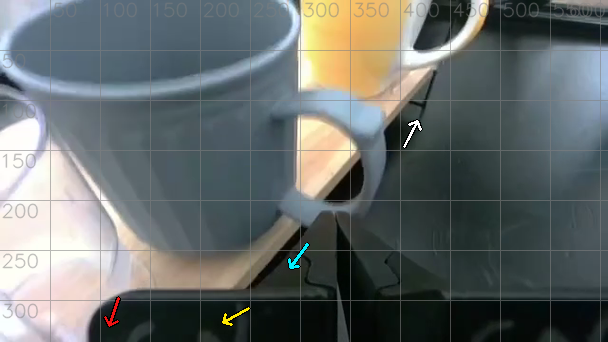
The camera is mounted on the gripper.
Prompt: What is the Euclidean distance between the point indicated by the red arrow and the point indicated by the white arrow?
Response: 31.1 cm.

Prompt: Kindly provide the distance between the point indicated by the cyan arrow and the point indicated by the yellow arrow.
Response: 3.1 cm.

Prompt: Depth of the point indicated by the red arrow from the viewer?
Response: 3.6 cm.

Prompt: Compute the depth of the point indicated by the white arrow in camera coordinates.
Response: 30.7 cm.

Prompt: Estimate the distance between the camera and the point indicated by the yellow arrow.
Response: 3.6 cm.

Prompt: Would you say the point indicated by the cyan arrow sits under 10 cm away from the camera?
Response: Yes.

